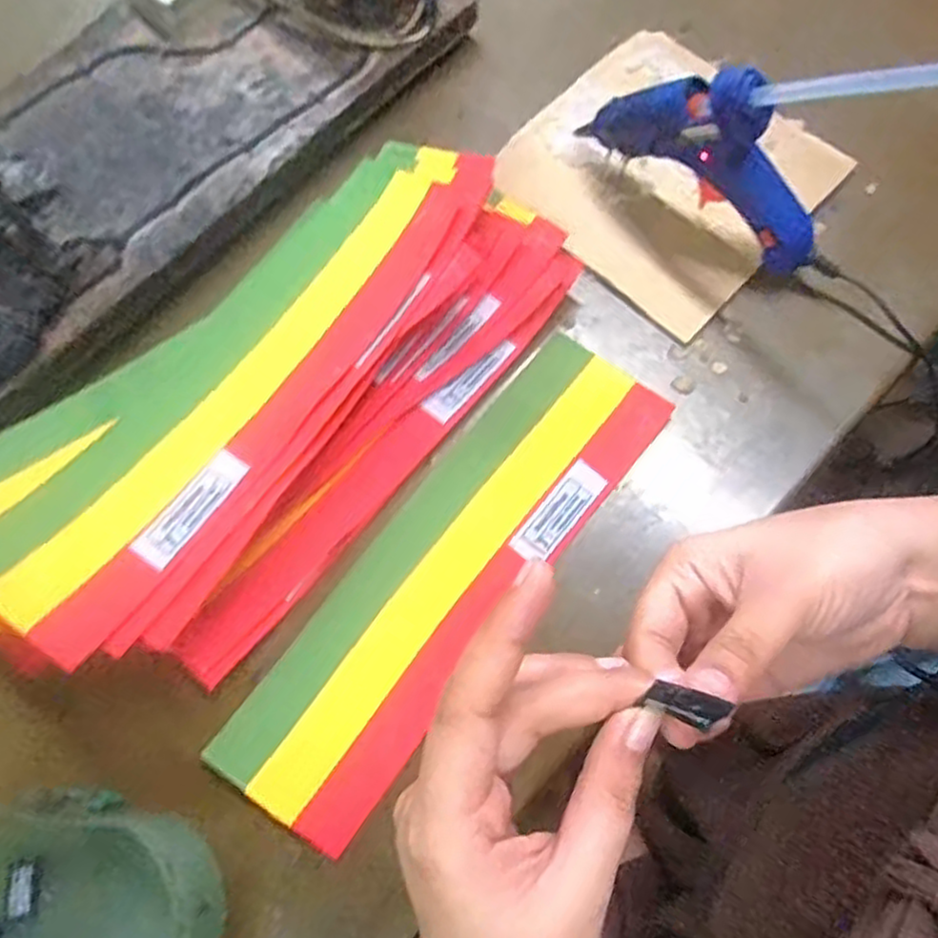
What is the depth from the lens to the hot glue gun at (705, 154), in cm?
37.1
